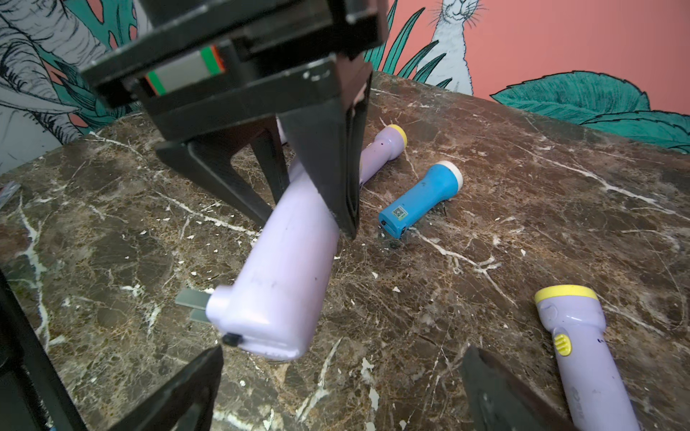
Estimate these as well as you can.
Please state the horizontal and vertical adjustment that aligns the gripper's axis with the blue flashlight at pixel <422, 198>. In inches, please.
right by 3.9 inches / down by 0.9 inches
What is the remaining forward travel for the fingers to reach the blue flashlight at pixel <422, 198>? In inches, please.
8.8 inches
